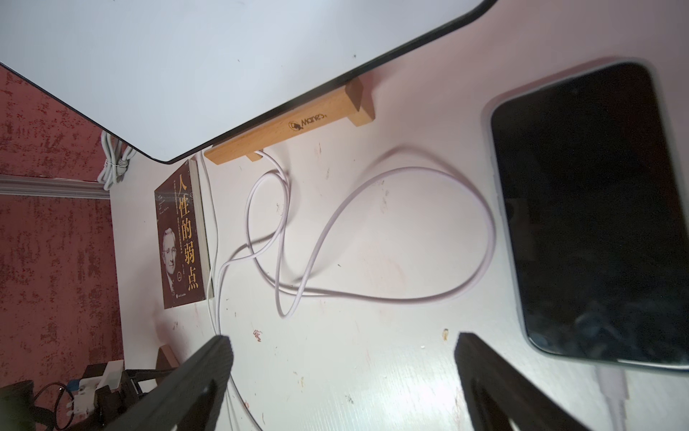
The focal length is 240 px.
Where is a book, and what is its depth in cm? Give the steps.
Position in the image: (183, 246)
Endpoints: (177, 170), (188, 303)
Apparent size = √((188 - 177)² + (303 - 170)²) = 133 px
Physical size ≈ 20.4 cm
Depth = focal length × physical size / apparent size = 240 × 20.4 / 133 = 36.8 cm
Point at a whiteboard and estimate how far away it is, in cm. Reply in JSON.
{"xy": [175, 72], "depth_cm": 20.2}
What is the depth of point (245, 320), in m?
0.319
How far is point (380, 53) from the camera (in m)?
0.154
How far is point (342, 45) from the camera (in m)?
0.155
